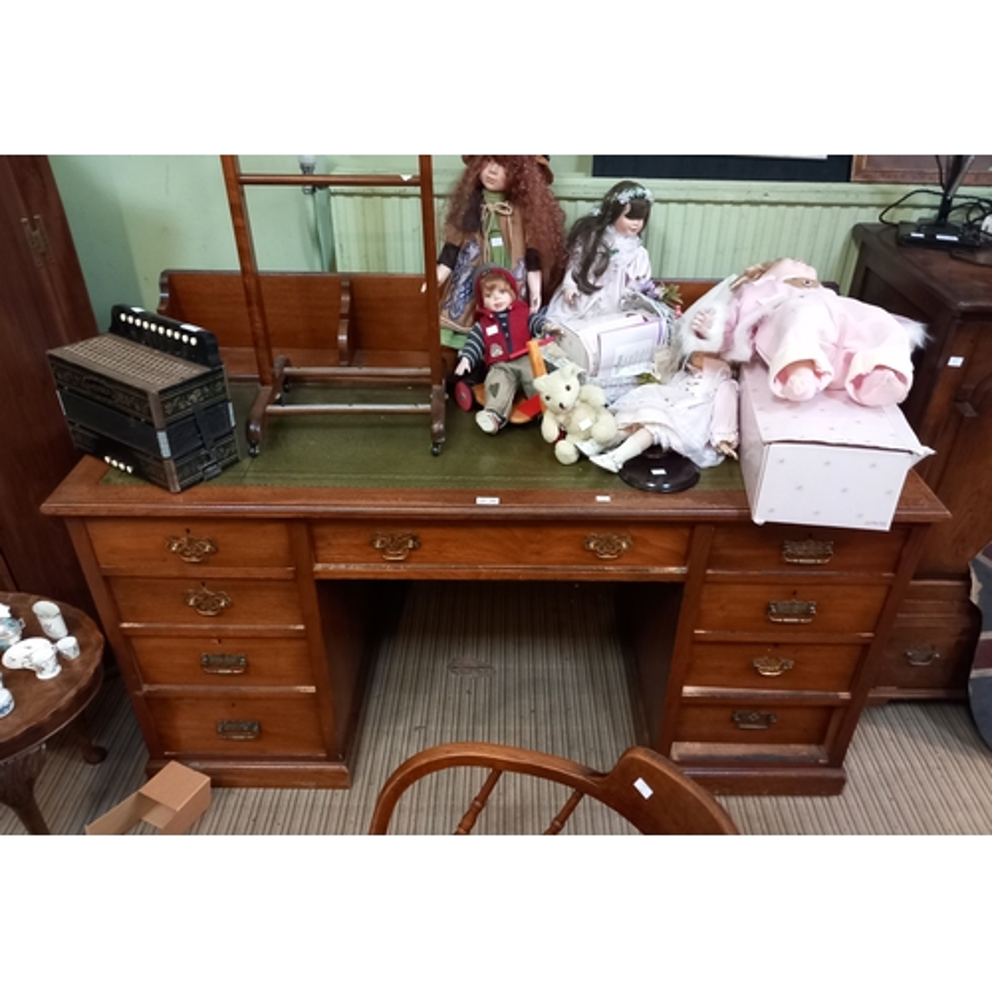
The camera is separated from the white teddy bear seen at (574, 413) by 2.21 metres.
Between the surface at (502, 266) and the cardboard box seen at (822, 457), the one lying at greater depth is the surface at (502, 266).
The depth of the doll in white dress seen at (679, 407) is 2.22 metres.
Taking depth into account, the doll in white dress seen at (679, 407) and the white teddy bear seen at (574, 413) are 0.20 metres apart.
Checking the surface at (175, 173) against the surface at (760, 556), the farther from the camera turns out to be the surface at (175, 173).
The actual distance between the cardboard box seen at (822, 457) and the surface at (175, 173) is close to 1.51 metres.
The distance from the camera to the surface at (731, 584) comes out to 2.25 metres.
